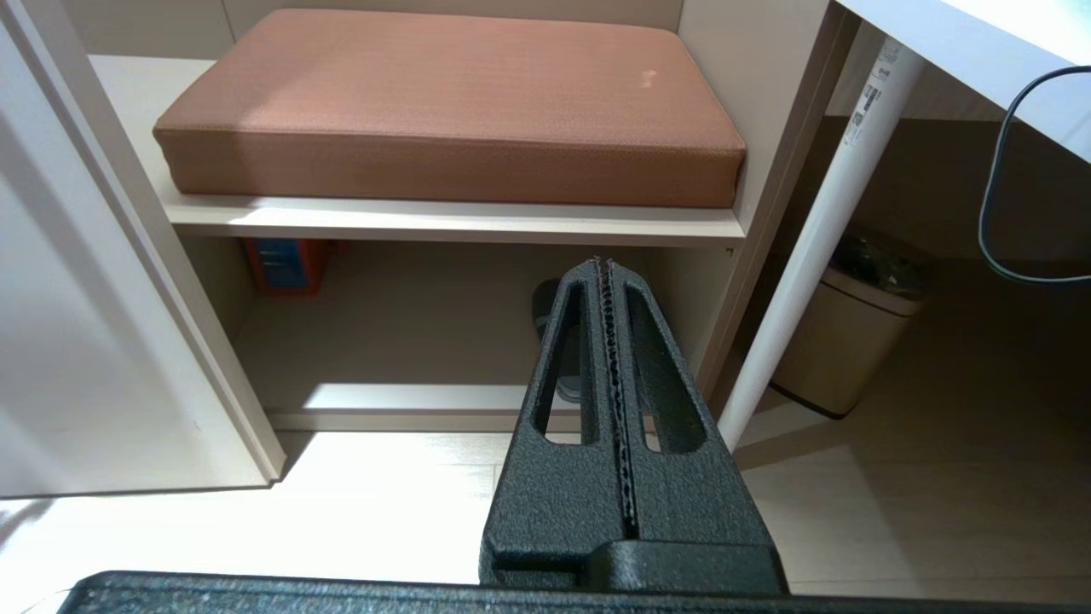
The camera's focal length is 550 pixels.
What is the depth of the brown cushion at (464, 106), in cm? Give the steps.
True size ≈ 66.2 cm
Endpoints: (178, 99), (725, 114)
Size in pixels = √((725 - 178)² + (114 - 99)²) = 547 px
Depth = focal length · true size / size in pixels = 550 · 66.2 / 547 = 66.6 cm
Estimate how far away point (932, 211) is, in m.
1.278
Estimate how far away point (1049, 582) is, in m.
0.788
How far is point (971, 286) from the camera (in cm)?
125.5
